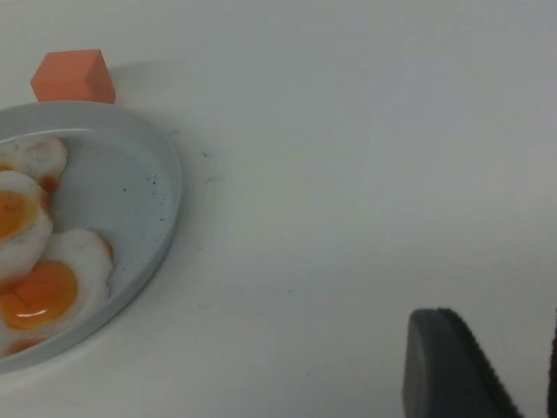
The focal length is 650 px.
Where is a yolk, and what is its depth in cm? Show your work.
Position in the image: (40, 299)
Endpoints: (9, 326), (71, 270)
Apparent span = sqrt((71 - 9)^2 + (326 - 270)^2) = 84 px
True span: about 3.7 cm
Depth = focal length * true span / apparent span = 650 * 3.7 / 84 = 28.6 cm
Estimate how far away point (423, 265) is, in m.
0.295
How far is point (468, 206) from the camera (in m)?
0.316
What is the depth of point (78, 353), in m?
0.288
